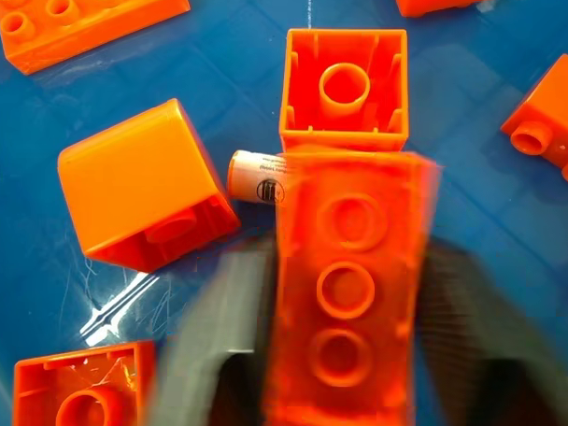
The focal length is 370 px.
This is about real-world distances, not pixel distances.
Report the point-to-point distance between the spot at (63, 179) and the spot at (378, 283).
3 inches

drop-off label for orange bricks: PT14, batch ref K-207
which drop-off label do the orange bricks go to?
PT14

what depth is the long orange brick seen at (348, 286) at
3 inches

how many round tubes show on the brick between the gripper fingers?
There are three round tubes showing on it.

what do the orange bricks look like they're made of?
shiny molded plastic

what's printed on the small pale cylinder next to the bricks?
dark round logo and tiny text

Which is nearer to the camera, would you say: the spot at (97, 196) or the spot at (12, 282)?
the spot at (97, 196)

